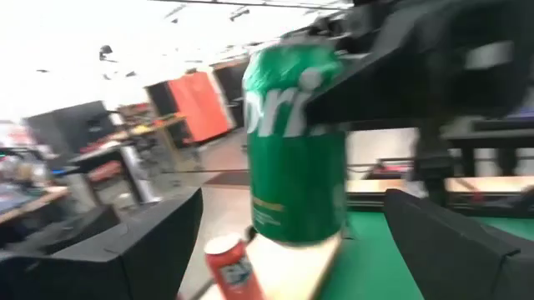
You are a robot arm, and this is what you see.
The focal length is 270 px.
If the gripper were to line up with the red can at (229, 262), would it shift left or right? left
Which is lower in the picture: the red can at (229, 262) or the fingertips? the red can at (229, 262)
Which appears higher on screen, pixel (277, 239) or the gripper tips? the gripper tips
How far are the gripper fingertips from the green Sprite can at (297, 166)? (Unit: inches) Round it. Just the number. 2
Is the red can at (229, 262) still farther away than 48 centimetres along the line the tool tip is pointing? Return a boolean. false
